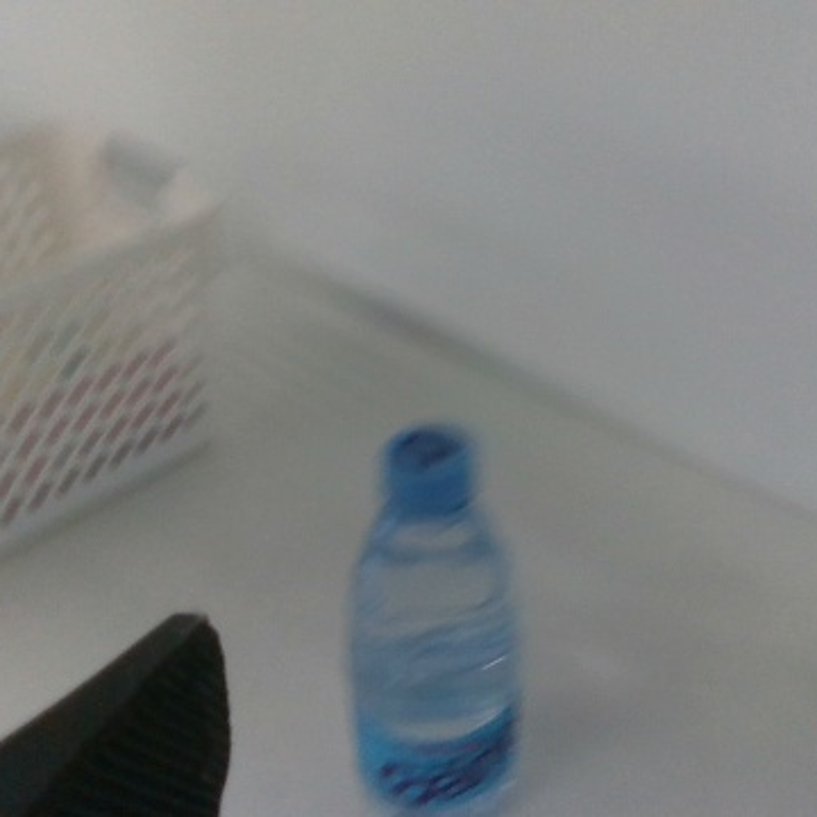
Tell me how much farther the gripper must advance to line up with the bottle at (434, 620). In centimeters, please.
19.8 centimeters

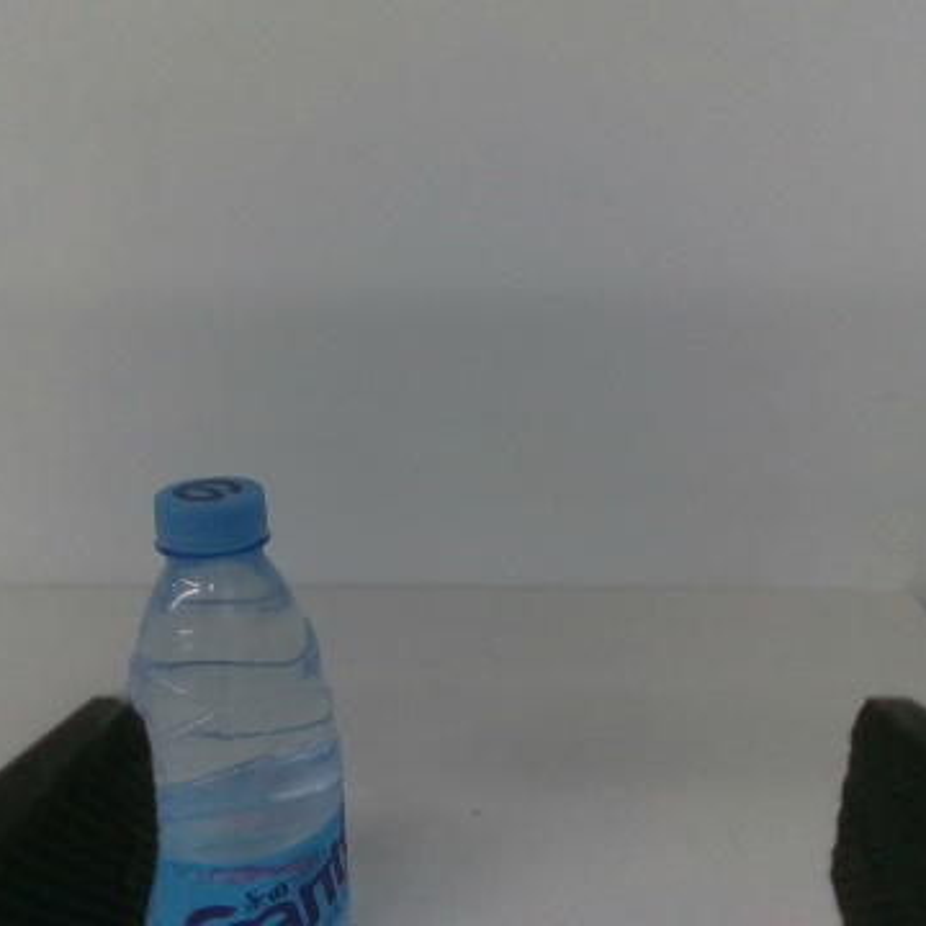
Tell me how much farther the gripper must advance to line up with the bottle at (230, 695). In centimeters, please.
18.0 centimeters

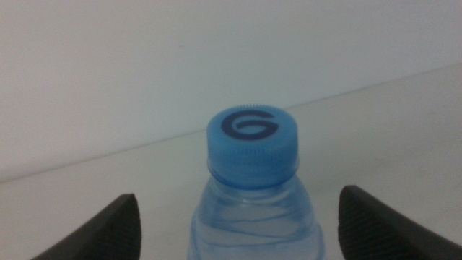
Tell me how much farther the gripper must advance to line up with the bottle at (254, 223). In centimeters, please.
14.2 centimeters

